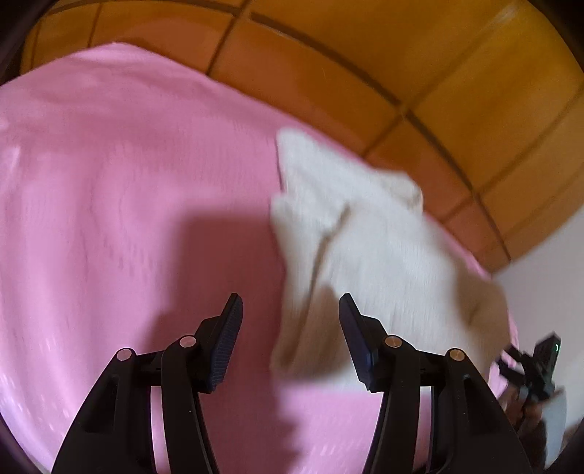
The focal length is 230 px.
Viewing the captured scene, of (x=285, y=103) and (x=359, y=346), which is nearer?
(x=359, y=346)

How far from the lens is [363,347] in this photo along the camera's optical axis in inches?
3.14

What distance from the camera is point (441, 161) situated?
463 mm

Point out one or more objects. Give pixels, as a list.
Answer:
- pink bed cover (127, 201)
- white knitted garment (365, 255)
- wooden panelling (456, 73)

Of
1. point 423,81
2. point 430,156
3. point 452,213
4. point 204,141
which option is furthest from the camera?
point 452,213

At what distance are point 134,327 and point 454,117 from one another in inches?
25.17

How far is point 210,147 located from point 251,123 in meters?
0.110

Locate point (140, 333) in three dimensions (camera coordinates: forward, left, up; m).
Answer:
(0.097, 0.084, -0.052)

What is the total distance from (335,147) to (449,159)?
1.065ft

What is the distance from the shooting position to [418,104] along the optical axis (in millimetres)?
364

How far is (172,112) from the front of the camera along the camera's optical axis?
21.5 centimetres

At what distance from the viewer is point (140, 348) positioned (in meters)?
0.093

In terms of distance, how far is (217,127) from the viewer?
9.63 inches

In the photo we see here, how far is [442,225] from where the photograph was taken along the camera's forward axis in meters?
0.636

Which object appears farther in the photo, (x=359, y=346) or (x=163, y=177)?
(x=163, y=177)

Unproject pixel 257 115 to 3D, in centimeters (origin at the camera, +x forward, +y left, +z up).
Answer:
(32.2, 5.3, 20.3)

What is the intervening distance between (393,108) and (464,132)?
0.211m

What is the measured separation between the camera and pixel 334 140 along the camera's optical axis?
45.6 cm
